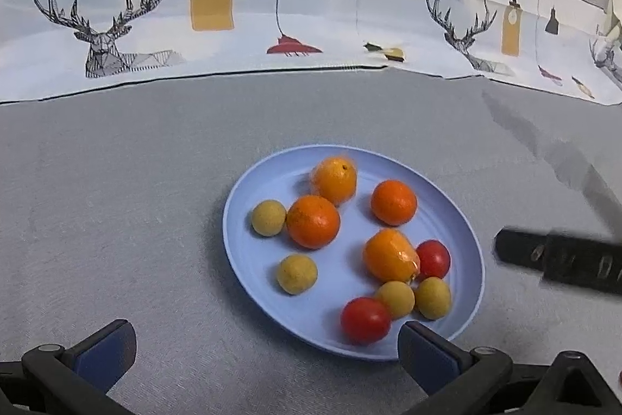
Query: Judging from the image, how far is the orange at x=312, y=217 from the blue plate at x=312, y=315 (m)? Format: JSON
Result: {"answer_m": 0.067}
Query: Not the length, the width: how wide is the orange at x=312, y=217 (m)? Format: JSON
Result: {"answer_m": 0.037}
